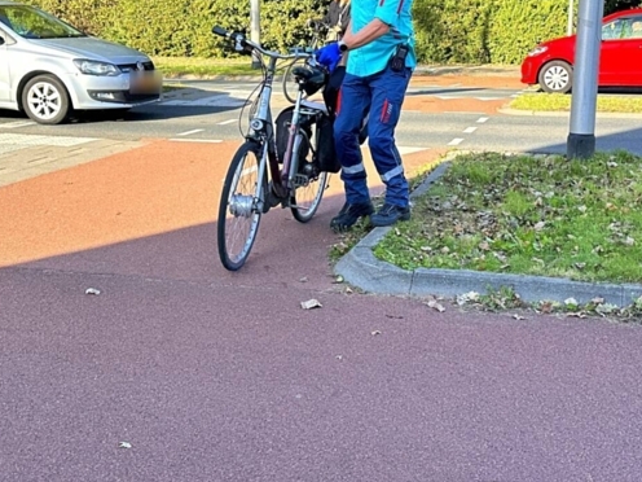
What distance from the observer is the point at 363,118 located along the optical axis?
5.66 metres

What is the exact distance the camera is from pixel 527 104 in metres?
14.1

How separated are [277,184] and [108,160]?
396 cm

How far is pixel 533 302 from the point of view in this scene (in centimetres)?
465

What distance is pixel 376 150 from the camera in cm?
566

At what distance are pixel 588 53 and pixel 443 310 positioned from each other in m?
4.09

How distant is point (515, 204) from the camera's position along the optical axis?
6373 mm

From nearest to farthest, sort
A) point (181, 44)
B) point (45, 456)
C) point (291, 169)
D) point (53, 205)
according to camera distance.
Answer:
point (45, 456) → point (291, 169) → point (53, 205) → point (181, 44)

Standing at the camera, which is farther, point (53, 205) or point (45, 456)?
point (53, 205)

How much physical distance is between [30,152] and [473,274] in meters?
6.16

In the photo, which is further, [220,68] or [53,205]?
[220,68]

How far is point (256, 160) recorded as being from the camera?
5388 millimetres

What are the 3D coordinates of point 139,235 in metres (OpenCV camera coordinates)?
(-1.25, -0.05, 6.18)

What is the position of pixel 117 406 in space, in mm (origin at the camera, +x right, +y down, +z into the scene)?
(-821, 665, 3660)

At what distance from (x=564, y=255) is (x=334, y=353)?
1.77 metres

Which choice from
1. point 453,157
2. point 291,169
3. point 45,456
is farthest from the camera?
point 453,157

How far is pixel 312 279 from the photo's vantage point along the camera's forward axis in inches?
203

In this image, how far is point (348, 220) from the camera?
6.03 m

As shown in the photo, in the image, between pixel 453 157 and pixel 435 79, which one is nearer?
pixel 453 157

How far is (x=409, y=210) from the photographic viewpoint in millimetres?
5994

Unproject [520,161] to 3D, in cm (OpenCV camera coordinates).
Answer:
(189, -75, 814)

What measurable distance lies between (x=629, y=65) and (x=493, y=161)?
9.59 meters

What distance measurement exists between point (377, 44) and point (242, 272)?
5.34 ft
